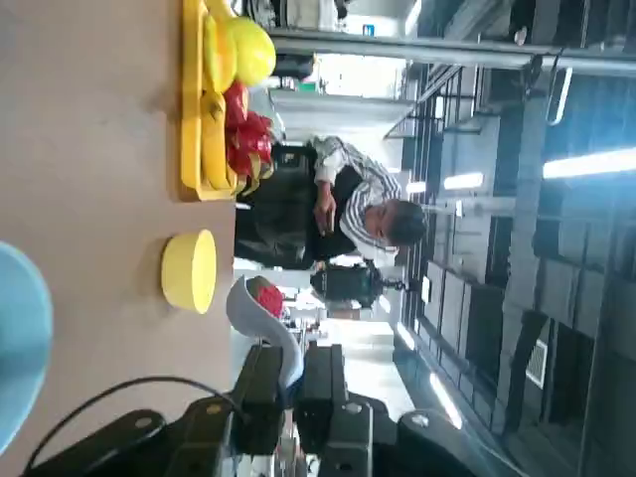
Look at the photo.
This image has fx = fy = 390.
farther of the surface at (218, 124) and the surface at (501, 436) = surface at (501, 436)
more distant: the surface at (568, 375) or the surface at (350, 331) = surface at (350, 331)
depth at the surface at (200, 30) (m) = 0.52
